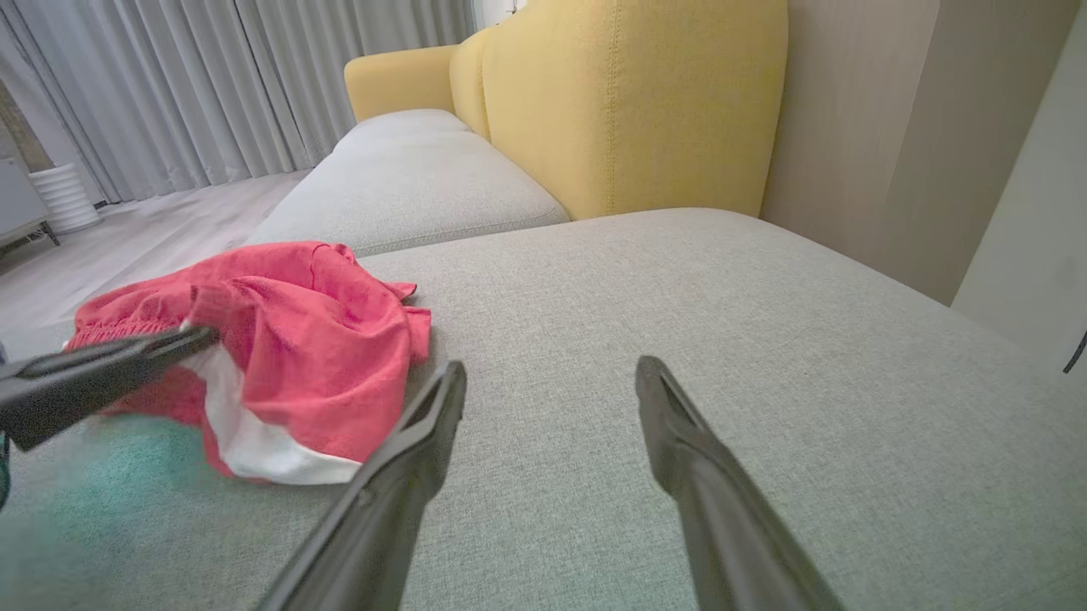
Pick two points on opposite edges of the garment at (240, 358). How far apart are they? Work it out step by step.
Real span ≈ 12.9 cm
Edges: (202, 428), (305, 242)
Span in pixels = sqrt((305 - 202)^2 + (428 - 242)^2) = 213 px
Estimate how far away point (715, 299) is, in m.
0.33
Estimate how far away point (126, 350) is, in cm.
18.4
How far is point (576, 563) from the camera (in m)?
0.18
